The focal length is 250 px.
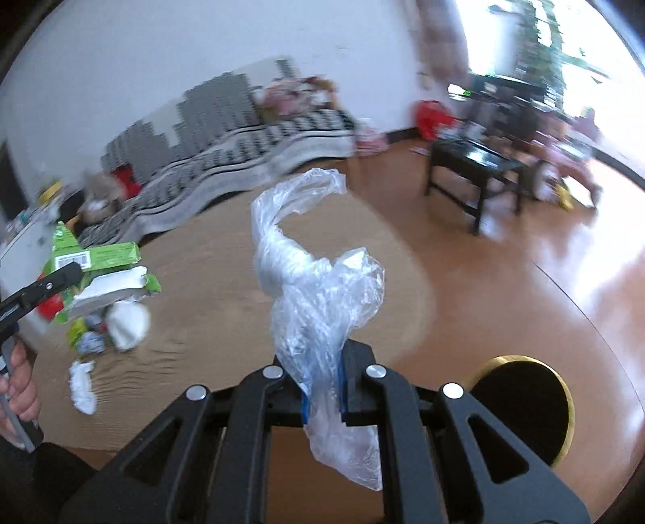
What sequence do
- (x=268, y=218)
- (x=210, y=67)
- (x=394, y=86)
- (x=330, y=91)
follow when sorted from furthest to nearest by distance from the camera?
(x=394, y=86)
(x=210, y=67)
(x=330, y=91)
(x=268, y=218)

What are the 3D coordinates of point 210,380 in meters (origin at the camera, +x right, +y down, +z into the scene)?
(-0.125, 0.128, 0.232)

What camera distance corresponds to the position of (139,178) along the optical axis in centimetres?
122.2

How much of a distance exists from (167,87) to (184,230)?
1.351 meters

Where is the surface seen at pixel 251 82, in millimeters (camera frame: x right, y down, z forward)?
(-444, -1122, 1189)

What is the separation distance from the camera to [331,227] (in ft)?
1.241

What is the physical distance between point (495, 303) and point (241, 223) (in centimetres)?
76.0

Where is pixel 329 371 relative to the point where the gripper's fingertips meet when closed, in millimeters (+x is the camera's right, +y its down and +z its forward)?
(1, 0, -51)

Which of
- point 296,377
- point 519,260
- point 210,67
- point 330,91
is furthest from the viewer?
point 210,67

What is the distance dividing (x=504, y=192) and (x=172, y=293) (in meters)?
1.152

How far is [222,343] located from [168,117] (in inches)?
62.88

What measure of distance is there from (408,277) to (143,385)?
0.371 metres

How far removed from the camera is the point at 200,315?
0.311 metres

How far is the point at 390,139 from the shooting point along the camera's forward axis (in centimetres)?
185.2

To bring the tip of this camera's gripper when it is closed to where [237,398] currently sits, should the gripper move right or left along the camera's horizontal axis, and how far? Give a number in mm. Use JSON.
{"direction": "left", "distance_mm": 26}

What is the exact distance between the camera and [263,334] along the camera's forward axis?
0.264 metres

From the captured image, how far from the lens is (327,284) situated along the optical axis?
0.091 metres

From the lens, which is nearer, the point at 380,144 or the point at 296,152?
the point at 296,152

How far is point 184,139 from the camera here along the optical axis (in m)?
1.220

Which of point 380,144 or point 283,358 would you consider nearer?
point 283,358

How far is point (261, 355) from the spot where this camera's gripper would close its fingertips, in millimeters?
145

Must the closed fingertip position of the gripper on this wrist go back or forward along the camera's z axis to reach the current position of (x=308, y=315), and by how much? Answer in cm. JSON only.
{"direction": "back", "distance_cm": 4.6}

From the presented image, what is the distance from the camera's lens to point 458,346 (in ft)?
1.957

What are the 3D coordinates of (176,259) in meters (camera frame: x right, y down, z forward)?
(-0.305, -0.010, 0.451)

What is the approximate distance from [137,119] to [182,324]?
1.664 metres

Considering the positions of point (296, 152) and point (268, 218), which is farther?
point (296, 152)

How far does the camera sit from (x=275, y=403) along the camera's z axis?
2.60 inches
